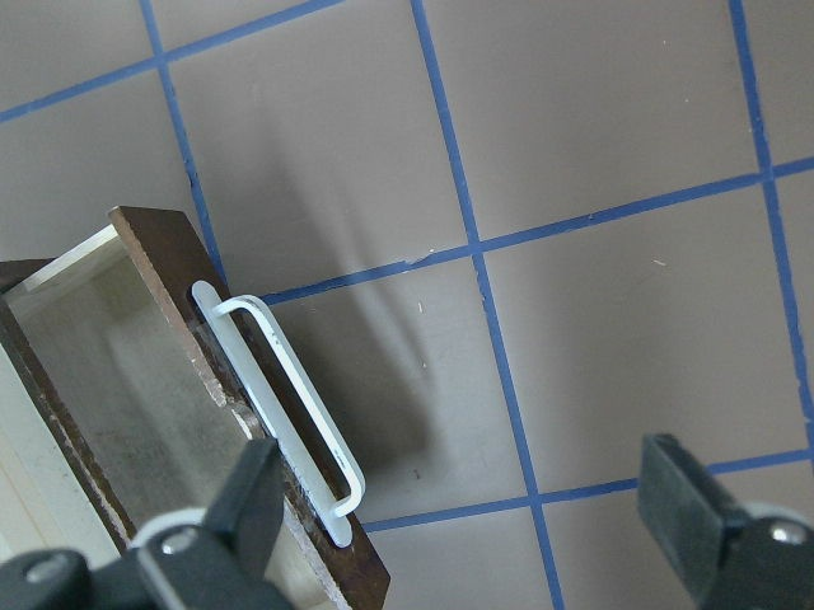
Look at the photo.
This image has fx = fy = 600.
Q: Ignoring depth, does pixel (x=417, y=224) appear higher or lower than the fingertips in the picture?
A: higher
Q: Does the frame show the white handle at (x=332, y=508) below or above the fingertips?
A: below
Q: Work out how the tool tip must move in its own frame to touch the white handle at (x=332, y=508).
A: 2.9 inches to the left, then 5.8 inches down, then 8.5 inches forward
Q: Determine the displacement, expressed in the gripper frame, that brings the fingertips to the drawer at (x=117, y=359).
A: 9.6 inches to the left, then 2.5 inches down, then 10.9 inches forward
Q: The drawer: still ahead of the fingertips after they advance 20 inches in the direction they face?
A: no
